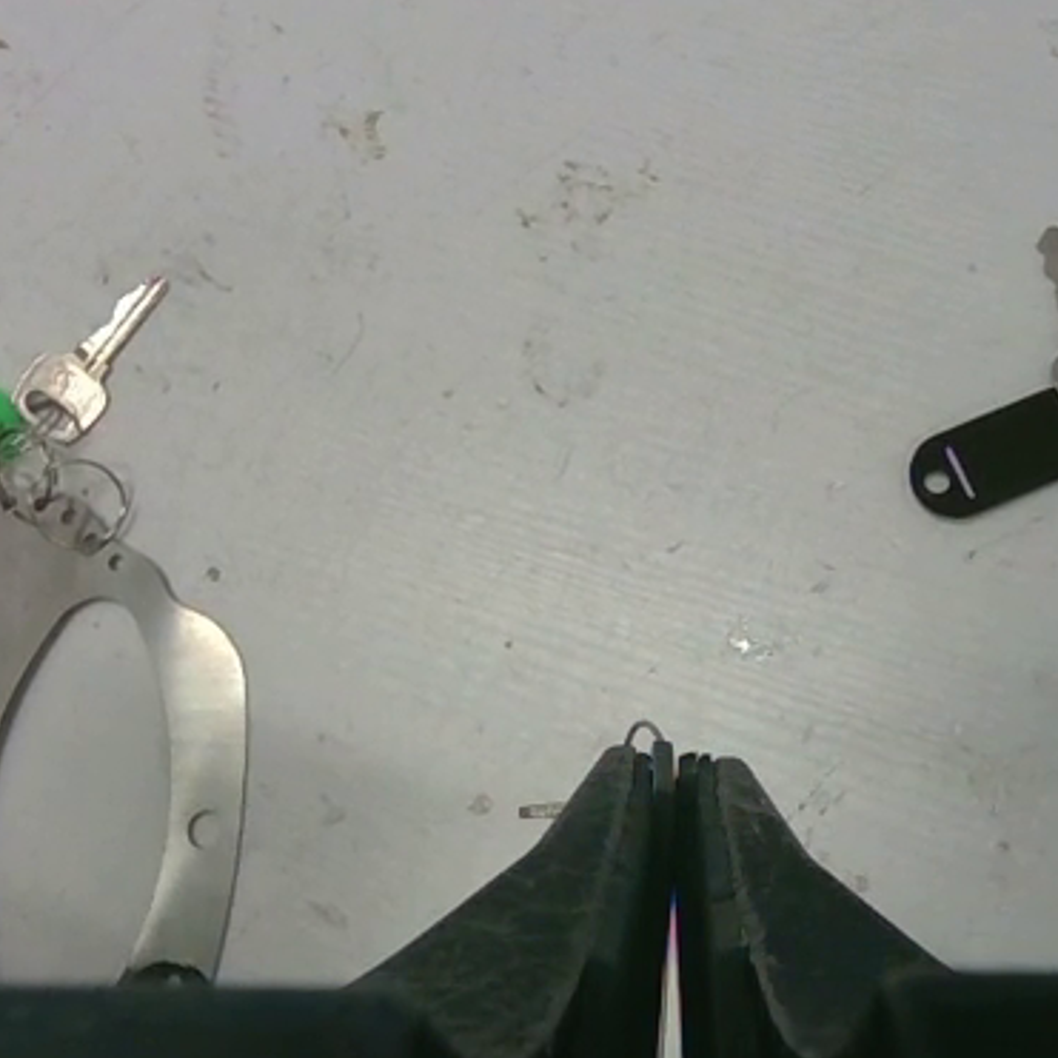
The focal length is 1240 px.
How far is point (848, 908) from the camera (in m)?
0.094
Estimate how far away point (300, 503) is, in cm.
31.8
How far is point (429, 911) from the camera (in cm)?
29.3
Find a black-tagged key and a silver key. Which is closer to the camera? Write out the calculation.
Black-tagged key: pixel (1019, 449), depth ~ 29.3 cm
Silver key: pixel (61, 392), depth ~ 33.4 cm
Depths: 29.3 < 33.4
Closer to the camera: black-tagged key
